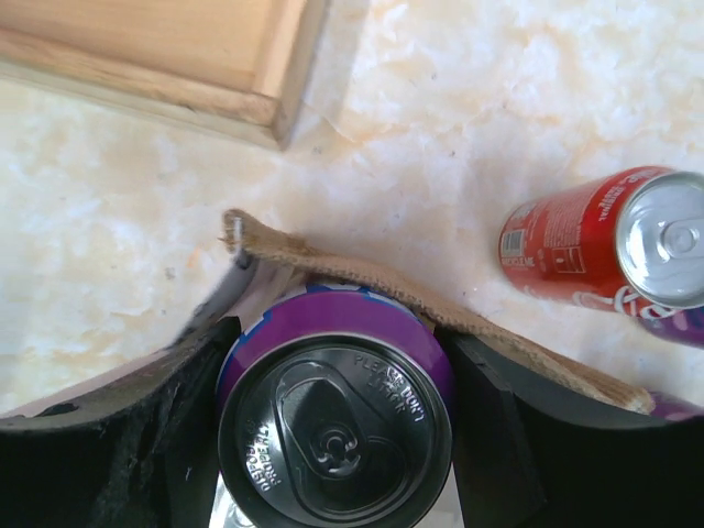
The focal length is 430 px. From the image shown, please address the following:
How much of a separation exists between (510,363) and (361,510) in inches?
1.94

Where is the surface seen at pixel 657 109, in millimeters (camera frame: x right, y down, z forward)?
(203, -105, 283)

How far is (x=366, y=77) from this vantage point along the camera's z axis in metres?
0.276

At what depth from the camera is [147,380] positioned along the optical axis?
0.293 ft

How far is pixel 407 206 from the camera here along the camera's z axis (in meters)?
0.278

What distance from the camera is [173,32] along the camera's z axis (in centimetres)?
26.6

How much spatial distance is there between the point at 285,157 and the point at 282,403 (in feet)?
0.674

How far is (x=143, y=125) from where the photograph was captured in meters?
0.271

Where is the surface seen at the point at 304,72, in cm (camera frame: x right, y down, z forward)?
(-2.9, -12.0, 26.3)

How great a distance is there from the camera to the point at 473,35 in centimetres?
27.8

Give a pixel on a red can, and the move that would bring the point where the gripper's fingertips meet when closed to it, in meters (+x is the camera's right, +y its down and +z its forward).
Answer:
[583,237], offset (0.101, -0.033, 0.031)

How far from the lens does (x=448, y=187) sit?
27.9 centimetres

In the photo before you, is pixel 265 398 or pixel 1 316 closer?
pixel 265 398

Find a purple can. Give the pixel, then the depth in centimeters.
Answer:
(336,413), 9.9 centimeters

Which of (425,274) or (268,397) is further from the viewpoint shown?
(425,274)

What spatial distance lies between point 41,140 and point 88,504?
0.287m

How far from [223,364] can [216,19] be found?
24.5cm

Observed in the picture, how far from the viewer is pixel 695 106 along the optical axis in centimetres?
28.4

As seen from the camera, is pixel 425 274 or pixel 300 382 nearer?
pixel 300 382
